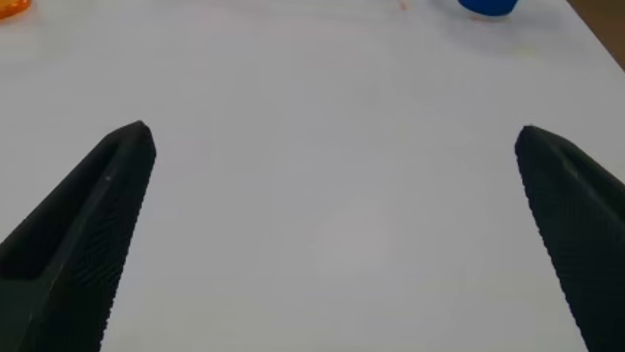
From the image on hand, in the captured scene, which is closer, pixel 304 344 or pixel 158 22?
pixel 304 344

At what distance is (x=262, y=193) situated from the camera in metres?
0.297

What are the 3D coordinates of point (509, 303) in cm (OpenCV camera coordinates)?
(10.8, 6.9, 26.1)

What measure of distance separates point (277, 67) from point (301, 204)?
14.9cm

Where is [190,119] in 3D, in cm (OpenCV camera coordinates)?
(-8.9, -4.1, 33.7)

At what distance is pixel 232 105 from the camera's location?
353 mm

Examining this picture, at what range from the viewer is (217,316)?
0.781 ft

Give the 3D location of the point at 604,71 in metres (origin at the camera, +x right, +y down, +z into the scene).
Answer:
(0.269, -0.096, 0.435)

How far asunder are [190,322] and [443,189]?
7.07 inches

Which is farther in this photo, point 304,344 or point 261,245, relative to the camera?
point 261,245

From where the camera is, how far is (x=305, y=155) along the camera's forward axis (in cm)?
32.4

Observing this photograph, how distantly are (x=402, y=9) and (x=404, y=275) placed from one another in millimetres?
321

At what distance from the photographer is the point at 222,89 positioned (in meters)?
0.366

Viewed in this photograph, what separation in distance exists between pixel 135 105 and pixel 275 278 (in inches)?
6.97

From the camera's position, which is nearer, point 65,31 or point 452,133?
point 452,133

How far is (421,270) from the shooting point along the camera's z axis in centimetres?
27.0

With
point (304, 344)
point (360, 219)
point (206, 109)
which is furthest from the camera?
point (206, 109)

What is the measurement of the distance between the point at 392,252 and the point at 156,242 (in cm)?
13.5

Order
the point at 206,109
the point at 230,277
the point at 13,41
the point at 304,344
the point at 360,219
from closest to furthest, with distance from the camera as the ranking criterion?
the point at 304,344, the point at 230,277, the point at 360,219, the point at 206,109, the point at 13,41

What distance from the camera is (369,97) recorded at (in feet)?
1.231

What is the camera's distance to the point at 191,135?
1.070 feet

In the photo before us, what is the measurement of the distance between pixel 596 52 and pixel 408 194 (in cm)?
29.4

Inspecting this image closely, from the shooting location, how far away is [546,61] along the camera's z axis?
1.439ft
